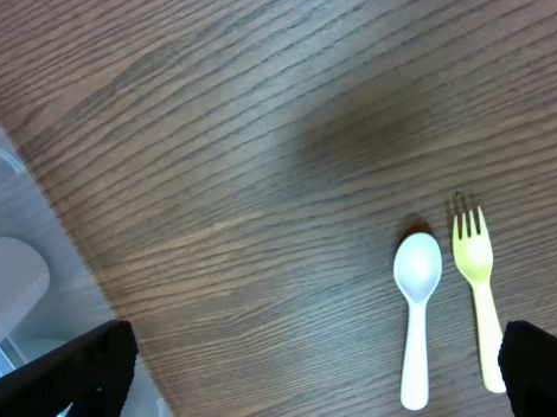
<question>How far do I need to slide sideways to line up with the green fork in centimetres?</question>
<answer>About 10.7 cm to the right.</answer>
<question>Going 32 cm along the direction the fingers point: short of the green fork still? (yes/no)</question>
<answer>No.</answer>
